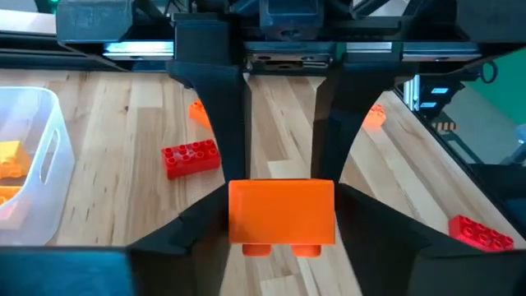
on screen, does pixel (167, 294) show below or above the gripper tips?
below
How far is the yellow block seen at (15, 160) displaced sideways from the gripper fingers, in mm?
250 mm left
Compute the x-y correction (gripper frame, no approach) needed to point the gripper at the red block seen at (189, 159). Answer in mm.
96 mm left, then 56 mm down
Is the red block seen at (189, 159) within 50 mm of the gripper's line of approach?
no
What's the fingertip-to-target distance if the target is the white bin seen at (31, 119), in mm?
310 mm
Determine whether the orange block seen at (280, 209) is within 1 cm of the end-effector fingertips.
no
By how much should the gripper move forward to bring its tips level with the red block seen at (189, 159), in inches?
7.2 in
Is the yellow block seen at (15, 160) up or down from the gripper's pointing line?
down
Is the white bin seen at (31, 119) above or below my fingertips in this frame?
above
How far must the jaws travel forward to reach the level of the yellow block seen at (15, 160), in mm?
137 mm
